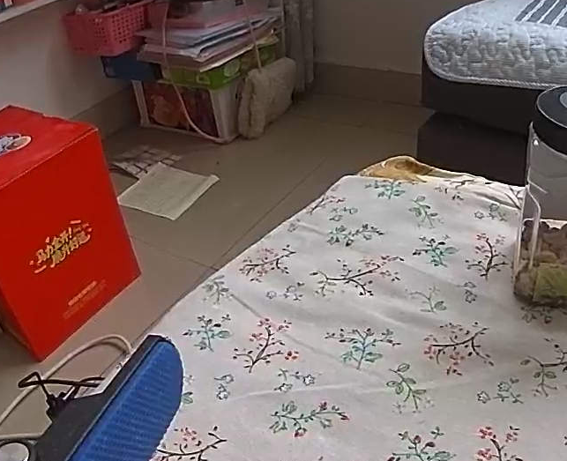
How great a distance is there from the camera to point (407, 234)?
19.96 inches

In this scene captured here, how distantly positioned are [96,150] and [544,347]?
0.67 m

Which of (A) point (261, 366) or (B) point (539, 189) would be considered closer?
(B) point (539, 189)

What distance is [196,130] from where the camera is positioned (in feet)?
4.41

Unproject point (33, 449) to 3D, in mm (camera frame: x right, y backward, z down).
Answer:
(-43, -79, 36)

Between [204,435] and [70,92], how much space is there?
118.2 cm

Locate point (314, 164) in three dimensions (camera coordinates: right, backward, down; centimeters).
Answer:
(6.6, -117.9, -14.3)

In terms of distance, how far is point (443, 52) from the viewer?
2.264ft

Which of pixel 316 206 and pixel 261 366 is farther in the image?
pixel 316 206

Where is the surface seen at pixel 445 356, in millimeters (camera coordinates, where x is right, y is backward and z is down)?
(117, -385, 95)

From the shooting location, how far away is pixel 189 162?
1266 millimetres

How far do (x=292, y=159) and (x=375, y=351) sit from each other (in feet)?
2.80

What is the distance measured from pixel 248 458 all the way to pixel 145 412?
0.26 metres

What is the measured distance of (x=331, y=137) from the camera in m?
1.27

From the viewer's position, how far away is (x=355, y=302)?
0.45 m

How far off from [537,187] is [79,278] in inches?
27.70

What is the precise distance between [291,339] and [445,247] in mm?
167

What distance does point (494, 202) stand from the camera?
1.678 ft

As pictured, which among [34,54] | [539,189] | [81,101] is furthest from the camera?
[81,101]

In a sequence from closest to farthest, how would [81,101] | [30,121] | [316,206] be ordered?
[316,206]
[30,121]
[81,101]

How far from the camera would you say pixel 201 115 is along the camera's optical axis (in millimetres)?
1316

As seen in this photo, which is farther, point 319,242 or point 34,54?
point 34,54

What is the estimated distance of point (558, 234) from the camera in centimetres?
36.8
